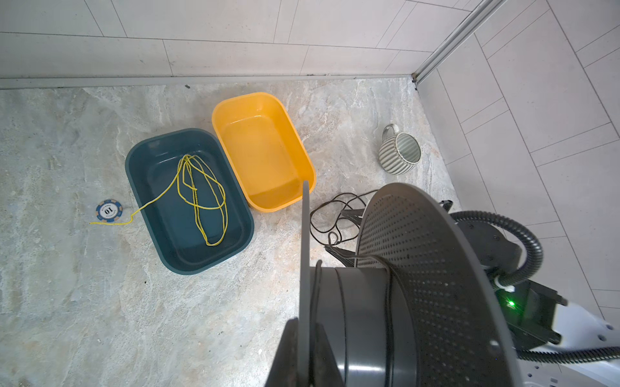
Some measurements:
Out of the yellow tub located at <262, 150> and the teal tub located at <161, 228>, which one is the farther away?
yellow tub
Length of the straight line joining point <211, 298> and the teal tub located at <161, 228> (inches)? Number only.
6.2
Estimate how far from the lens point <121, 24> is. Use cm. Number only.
39.7
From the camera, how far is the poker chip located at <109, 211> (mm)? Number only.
402
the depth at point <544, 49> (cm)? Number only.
51.7
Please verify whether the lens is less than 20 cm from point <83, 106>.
no
